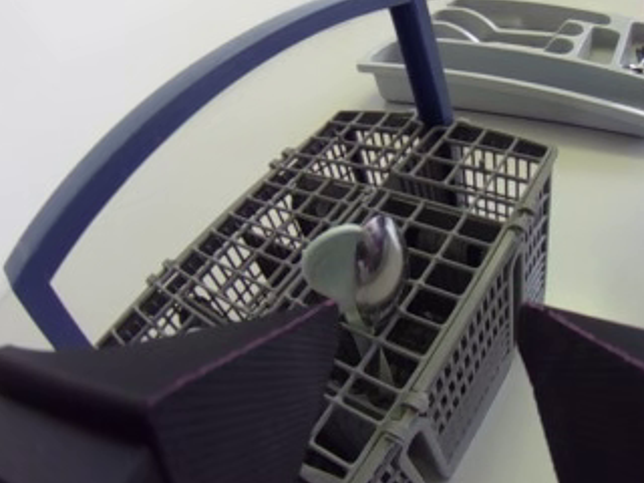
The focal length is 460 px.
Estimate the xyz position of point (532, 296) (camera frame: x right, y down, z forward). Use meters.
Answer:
(0.124, 0.035, 0.252)

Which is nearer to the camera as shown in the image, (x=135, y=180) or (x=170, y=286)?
(x=170, y=286)

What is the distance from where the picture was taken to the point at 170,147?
25.15 inches

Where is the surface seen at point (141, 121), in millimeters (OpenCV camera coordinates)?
(-53, -32, 121)

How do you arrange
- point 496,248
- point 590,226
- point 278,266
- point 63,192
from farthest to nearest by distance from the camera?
1. point 590,226
2. point 278,266
3. point 496,248
4. point 63,192

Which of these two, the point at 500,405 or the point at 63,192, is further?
the point at 500,405

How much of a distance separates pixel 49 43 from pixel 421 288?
58.9cm

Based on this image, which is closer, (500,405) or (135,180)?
(500,405)

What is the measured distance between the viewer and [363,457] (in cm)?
13.7

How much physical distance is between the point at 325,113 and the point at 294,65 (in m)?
0.221

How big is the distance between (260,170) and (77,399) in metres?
0.472

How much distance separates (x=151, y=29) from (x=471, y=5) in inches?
19.77

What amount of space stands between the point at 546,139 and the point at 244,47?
1.182ft

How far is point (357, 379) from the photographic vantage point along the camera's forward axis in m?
0.157

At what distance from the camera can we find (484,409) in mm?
233

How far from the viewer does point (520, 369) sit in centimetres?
25.1

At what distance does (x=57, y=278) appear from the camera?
0.489 m

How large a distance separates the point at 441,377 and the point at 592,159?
0.305 meters

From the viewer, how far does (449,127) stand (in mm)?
239

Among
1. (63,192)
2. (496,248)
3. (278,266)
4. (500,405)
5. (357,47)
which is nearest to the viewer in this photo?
(63,192)

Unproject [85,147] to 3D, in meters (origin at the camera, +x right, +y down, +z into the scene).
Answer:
(-0.344, -0.120, 0.581)

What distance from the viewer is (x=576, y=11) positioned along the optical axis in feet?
1.703

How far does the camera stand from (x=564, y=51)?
0.461 m
